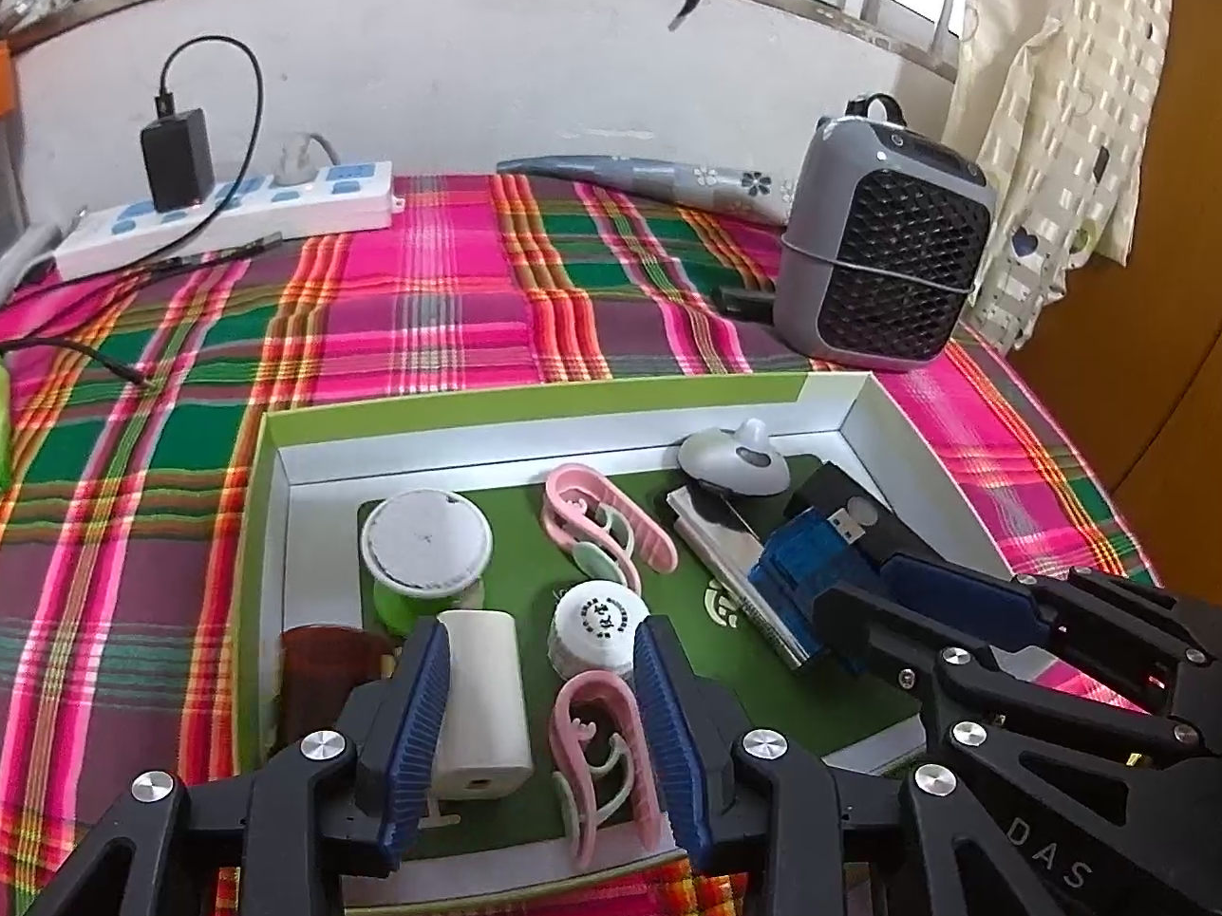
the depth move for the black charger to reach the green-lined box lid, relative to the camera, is closer
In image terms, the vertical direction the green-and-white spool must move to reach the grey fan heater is up.
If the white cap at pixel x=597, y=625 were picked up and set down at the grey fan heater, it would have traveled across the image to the right.
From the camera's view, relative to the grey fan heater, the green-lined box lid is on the left.
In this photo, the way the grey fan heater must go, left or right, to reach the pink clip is left.
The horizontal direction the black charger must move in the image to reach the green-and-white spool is right.
